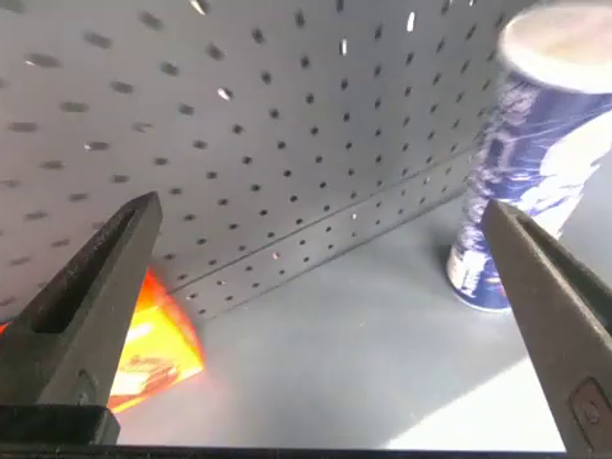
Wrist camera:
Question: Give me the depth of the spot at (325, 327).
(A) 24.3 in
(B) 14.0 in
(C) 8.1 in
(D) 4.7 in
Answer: (B) 14.0 in

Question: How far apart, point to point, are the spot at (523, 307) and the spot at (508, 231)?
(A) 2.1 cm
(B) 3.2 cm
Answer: (A) 2.1 cm

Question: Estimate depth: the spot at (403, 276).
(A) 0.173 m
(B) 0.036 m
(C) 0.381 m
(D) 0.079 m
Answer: (C) 0.381 m

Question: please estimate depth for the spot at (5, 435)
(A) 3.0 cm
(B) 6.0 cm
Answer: (B) 6.0 cm

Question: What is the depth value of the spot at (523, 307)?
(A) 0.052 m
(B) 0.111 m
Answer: (B) 0.111 m

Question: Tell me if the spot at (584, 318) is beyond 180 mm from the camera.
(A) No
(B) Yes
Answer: (A) No

